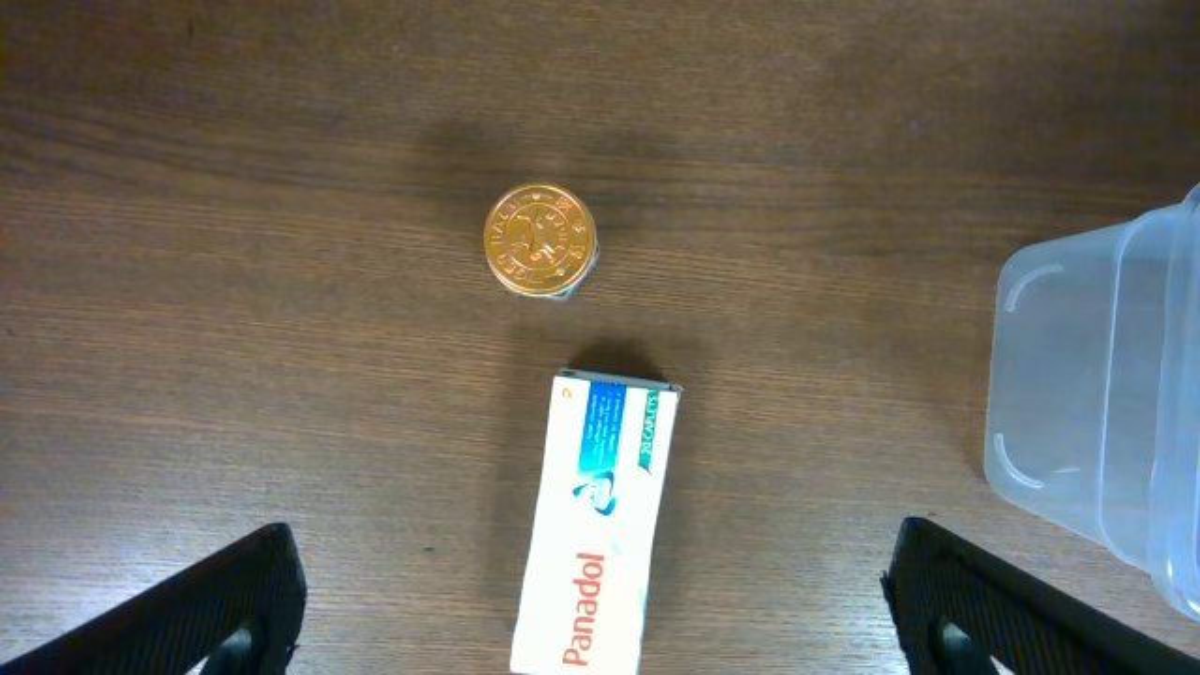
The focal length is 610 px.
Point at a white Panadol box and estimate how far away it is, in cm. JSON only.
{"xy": [582, 617], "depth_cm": 23.1}
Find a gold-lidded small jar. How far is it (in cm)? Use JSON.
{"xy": [539, 231], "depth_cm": 21.3}
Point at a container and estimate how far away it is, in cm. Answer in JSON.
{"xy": [1094, 402], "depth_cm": 19.7}
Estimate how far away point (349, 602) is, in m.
0.263
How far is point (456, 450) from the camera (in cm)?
26.3
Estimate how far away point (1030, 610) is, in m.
0.066
